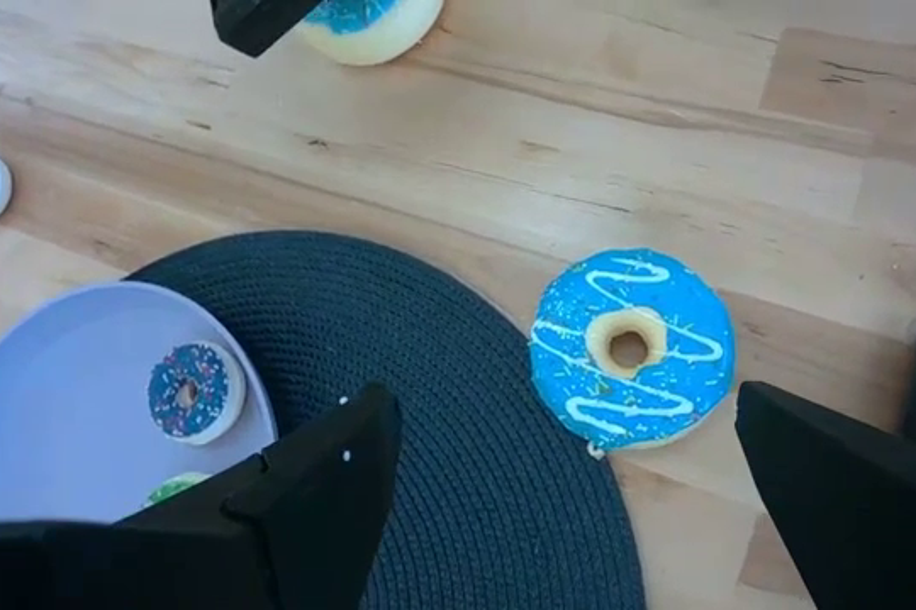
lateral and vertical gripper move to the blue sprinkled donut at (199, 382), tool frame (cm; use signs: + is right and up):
-16.2, -6.9
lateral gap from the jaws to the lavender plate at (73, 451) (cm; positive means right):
-24.4
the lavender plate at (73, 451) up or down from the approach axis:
down
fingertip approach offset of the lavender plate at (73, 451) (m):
0.145
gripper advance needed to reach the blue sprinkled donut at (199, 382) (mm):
136
